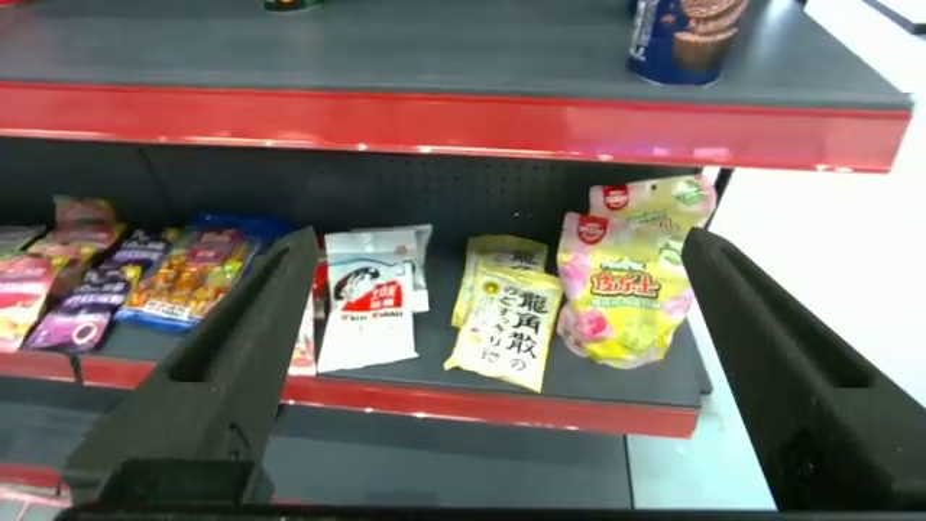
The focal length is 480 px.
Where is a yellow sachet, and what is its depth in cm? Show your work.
Position in the image: (507, 332)
Edges: (469, 314), (550, 335)
Apparent size = √((550 - 469)² + (335 - 314)²) = 84 px
True size ≈ 11.9 cm
Distance from the camera = focal length · true size / apparent size = 480 · 11.9 / 84 = 68.0 cm
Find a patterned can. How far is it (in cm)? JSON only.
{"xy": [683, 28], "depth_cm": 30.5}
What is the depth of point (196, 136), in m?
0.365
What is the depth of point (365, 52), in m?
0.391
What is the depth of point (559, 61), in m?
0.366
